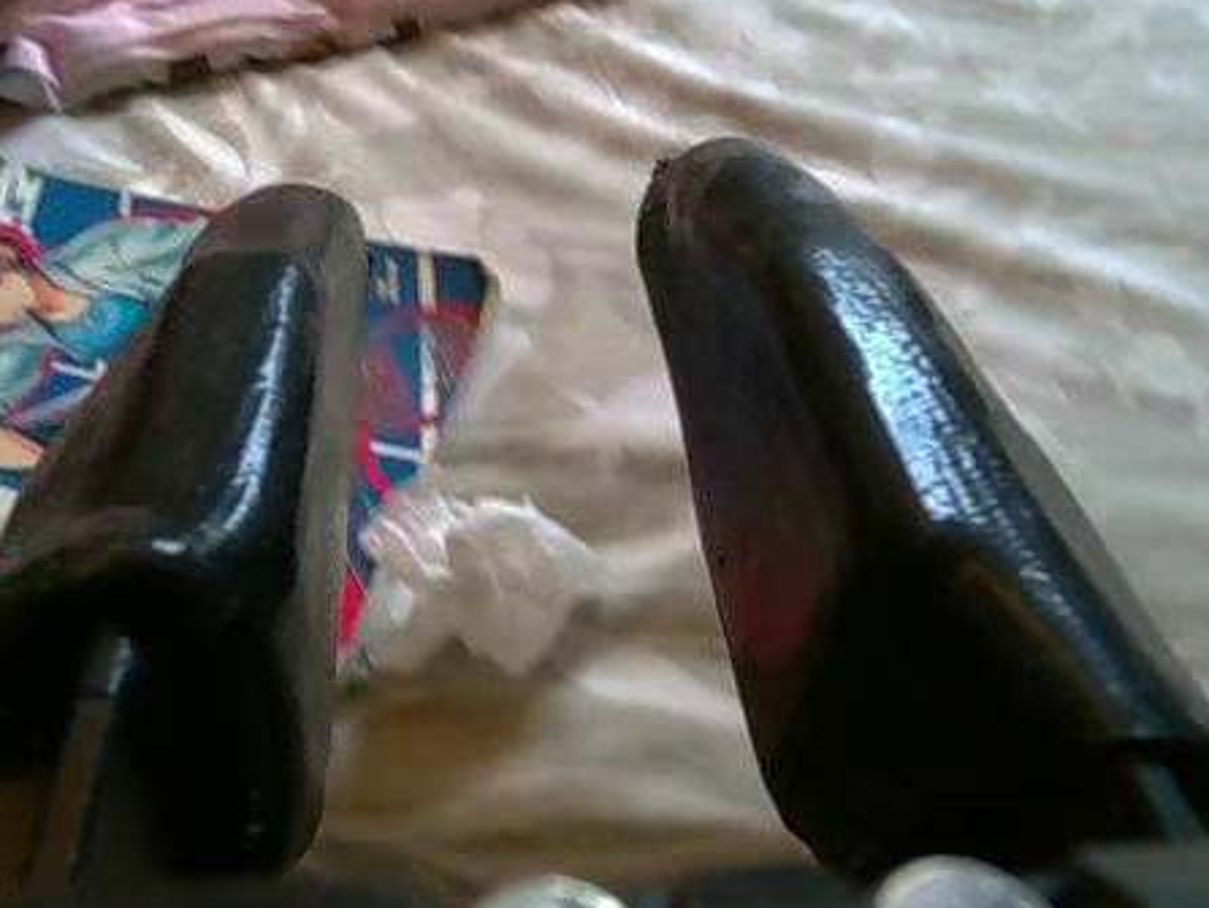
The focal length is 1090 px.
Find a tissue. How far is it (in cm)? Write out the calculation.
Location: (470, 573)
Endpoints: (373, 584), (595, 601)
Size in pixels = sqrt((595 - 373)^2 + (601 - 584)^2) = 223 px
Real size: about 6.3 cm
Distance from the camera = focal length * real size / size in pixels = 1090 * 6.3 / 223 = 30.8 cm
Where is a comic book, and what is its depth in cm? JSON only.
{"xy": [42, 361], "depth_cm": 35.7}
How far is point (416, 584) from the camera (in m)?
0.301
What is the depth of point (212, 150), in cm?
43.3
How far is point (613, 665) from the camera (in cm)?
30.2
